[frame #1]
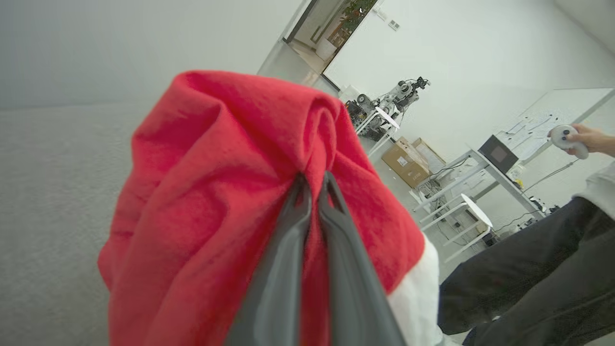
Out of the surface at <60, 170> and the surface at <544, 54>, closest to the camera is the surface at <60, 170>.
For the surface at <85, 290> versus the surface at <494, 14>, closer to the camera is the surface at <85, 290>.
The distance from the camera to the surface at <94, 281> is 22.1 cm.
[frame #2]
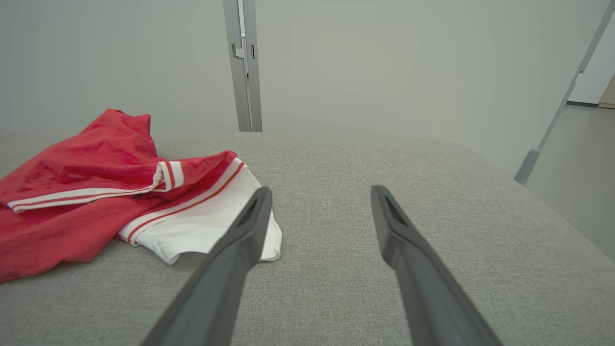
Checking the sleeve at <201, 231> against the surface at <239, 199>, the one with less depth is the sleeve at <201, 231>.
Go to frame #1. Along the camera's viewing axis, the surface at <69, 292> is 20.3 cm out.
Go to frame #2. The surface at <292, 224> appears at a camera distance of 27.0 cm.
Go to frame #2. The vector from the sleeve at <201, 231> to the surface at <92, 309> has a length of 10.0 cm.
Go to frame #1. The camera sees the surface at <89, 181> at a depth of 28.3 cm.
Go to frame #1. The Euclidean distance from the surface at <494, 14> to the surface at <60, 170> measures 443.9 cm.
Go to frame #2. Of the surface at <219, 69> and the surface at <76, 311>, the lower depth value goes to the surface at <76, 311>.
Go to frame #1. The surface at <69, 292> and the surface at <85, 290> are 1.2 cm apart.
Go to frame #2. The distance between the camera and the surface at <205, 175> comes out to 27.3 cm.
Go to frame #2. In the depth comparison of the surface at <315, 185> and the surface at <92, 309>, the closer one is the surface at <92, 309>.
